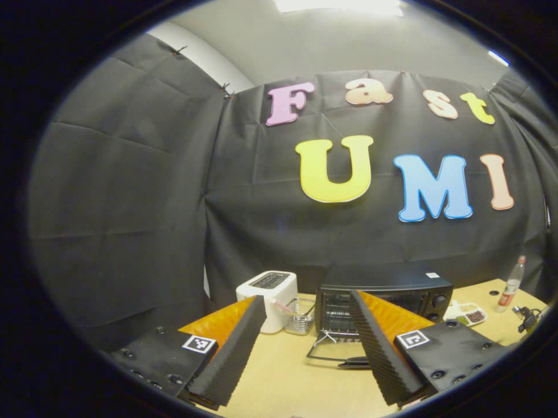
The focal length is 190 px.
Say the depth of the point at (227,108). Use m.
Approx. 1.095 meters.
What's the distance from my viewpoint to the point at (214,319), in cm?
Approx. 10.0 centimeters.
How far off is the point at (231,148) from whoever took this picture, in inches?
Approx. 38.4 inches.
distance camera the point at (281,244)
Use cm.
Approx. 80.0 centimeters.
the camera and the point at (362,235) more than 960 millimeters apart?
No.
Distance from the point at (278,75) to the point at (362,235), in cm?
Approx. 285.0 centimeters.
